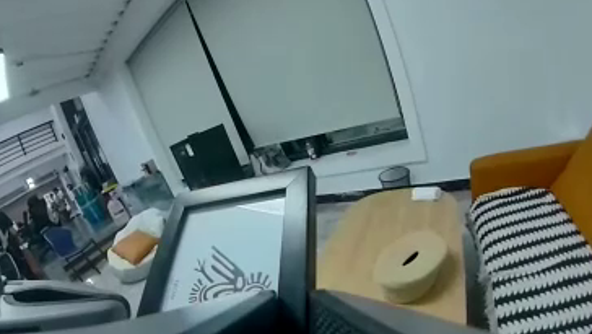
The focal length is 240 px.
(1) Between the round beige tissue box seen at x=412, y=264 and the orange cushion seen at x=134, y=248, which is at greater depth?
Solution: The orange cushion.
